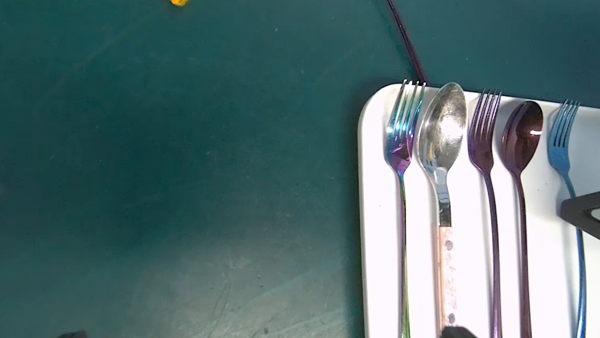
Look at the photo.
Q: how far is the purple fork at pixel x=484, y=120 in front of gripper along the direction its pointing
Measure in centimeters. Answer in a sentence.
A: Along the tool axis, the purple fork at pixel x=484, y=120 sits beyond the tool tip by 19 centimeters.
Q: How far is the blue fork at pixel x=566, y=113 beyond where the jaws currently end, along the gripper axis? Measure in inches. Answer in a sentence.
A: Measured along the approach axis, the fingertips are short of the blue fork at pixel x=566, y=113 by 9 inches.
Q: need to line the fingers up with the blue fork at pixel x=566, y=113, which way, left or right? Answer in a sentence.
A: Relative to the gripper, the blue fork at pixel x=566, y=113 is on the right.
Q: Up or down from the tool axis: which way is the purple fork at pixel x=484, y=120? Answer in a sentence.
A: To aim directly at the purple fork at pixel x=484, y=120, the end effector must shift, in its own frame, down.
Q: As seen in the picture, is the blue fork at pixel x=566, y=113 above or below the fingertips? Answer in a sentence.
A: The blue fork at pixel x=566, y=113 appears above the fingertips in the picture.
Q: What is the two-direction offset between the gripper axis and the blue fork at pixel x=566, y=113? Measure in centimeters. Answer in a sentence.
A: The alignment correction needed for the blue fork at pixel x=566, y=113 in the tool frame is 26 centimeters right and 5 centimeters down.
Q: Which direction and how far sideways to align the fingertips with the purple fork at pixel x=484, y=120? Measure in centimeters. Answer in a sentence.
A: Measured sideways from the fingers, the position of the purple fork at pixel x=484, y=120 is 17 centimeters right.
